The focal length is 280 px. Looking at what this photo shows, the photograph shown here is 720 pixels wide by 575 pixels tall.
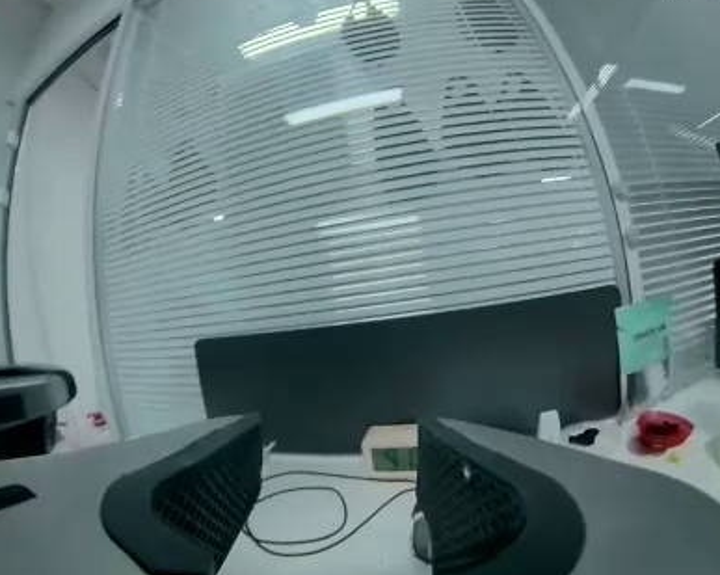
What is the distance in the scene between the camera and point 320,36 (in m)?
0.56

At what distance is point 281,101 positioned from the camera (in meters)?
0.57

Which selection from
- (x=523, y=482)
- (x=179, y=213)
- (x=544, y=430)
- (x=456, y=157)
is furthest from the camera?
(x=179, y=213)

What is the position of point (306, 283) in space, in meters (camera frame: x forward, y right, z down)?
(0.553, -0.108, -0.007)

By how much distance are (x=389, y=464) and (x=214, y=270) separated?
52.4 centimetres

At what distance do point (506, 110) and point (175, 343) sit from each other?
0.92m

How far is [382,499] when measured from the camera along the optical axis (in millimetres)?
361

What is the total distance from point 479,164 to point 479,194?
0.06 metres

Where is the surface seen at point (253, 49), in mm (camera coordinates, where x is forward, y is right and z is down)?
(580, -269, -650)

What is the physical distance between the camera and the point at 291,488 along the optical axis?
0.40m

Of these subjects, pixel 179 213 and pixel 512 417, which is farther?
pixel 179 213

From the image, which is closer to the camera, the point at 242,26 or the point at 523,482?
the point at 523,482

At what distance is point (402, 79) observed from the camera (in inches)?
21.11

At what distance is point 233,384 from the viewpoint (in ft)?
1.63

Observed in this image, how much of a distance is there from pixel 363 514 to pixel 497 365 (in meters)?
0.31

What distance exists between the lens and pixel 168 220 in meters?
0.59

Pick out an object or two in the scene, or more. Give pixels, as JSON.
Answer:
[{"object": "mouse", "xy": [421, 538]}]

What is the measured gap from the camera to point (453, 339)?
45.0 centimetres
